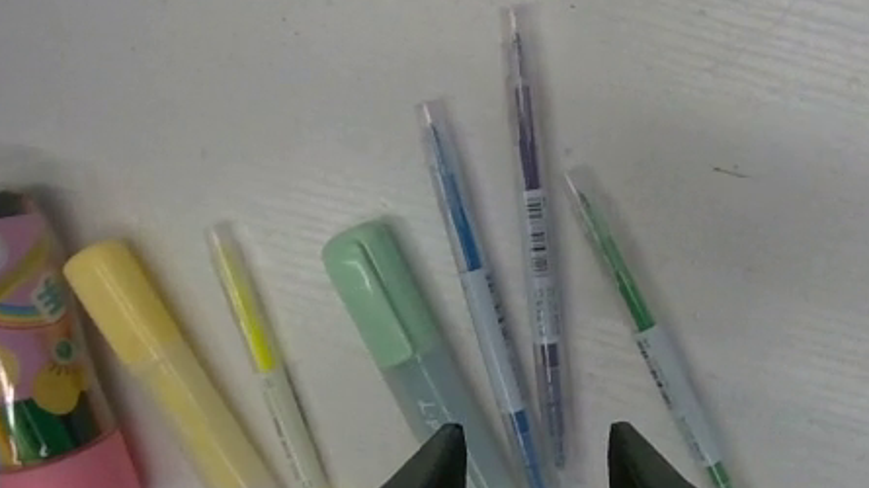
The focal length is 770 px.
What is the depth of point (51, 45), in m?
0.26
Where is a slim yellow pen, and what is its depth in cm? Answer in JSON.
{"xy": [270, 377], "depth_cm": 27.0}
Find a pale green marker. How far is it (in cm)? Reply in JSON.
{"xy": [403, 338], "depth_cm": 25.3}
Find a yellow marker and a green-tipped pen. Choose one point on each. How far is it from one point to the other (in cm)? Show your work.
Yellow marker: at (170, 377), depth ≈ 26.9 cm
Green-tipped pen: at (655, 338), depth ≈ 23.3 cm
Gap across the image ≈ 16.6 cm
Depth gap = 26.9 - 23.3 = 3.6 cm
Straight-line distance = √(gap across the image² + depth gap²) = √(16.6² + 3.6²) = 17.0 cm
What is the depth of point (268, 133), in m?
0.25
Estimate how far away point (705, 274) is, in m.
0.23
